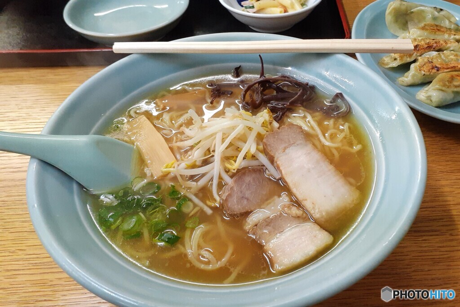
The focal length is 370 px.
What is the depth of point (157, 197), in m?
0.23
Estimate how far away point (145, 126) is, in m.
0.26
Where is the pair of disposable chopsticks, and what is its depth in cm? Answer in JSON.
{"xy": [267, 46], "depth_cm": 25.0}
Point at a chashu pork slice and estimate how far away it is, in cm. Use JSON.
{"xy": [309, 175], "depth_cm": 22.3}
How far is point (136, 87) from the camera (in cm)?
26.6
